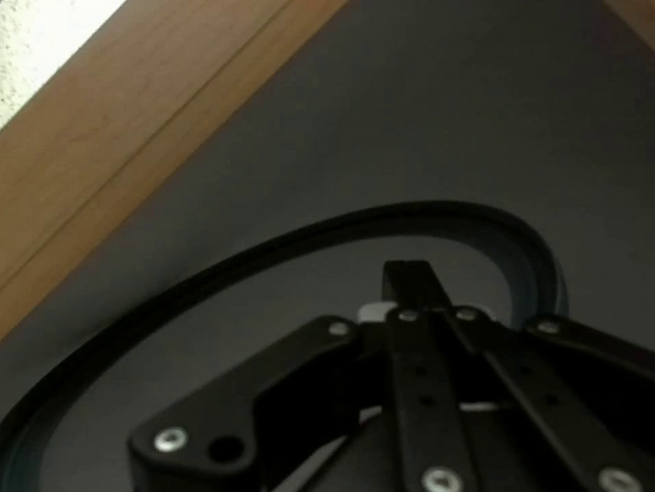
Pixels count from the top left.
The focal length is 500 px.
Is point (428, 283) further back in the scene than point (348, 44)? Yes or no?
no

Quick one: depth of point (156, 24)?
approx. 20 cm

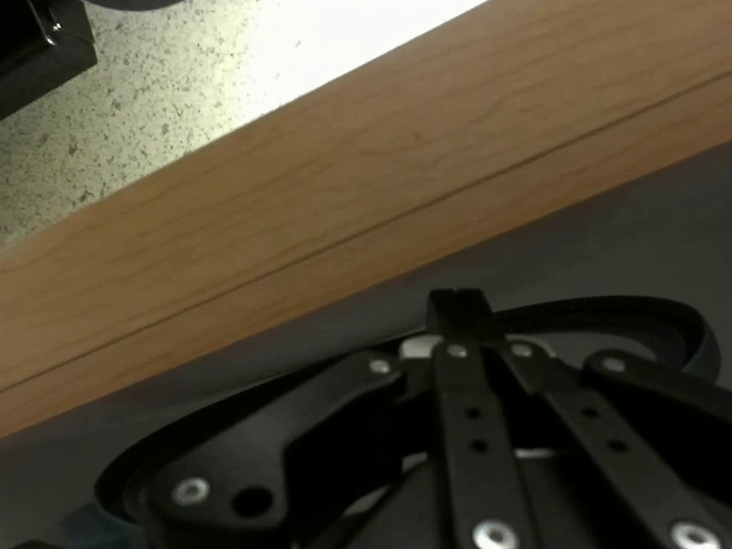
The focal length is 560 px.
Is point (515, 223) further back in the scene than point (35, 139)? Yes or no?
no

Quick one: depth of point (647, 456)?
approx. 9 cm

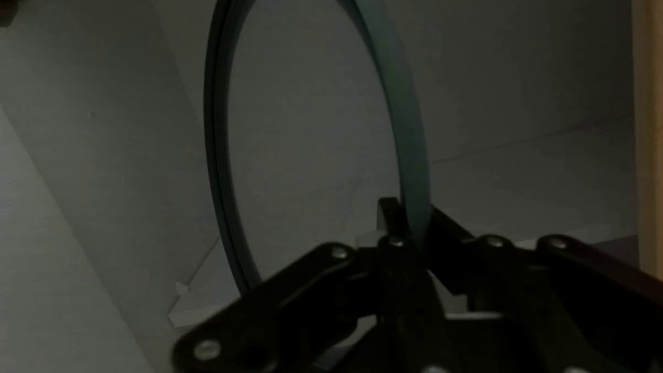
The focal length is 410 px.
Is point (426, 231) further back in the scene than point (61, 131)? Yes or no?
no

Quick one: depth of point (525, 272)?
approx. 10 cm

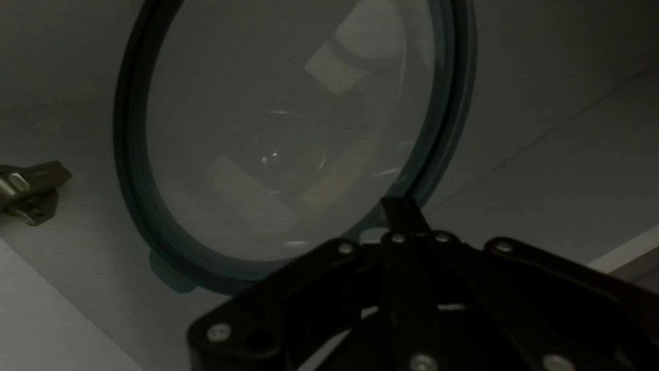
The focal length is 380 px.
Is point (67, 312) further back in the scene than point (641, 104)? Yes or no?
no

Quick one: depth of point (624, 43)?
approx. 43 cm

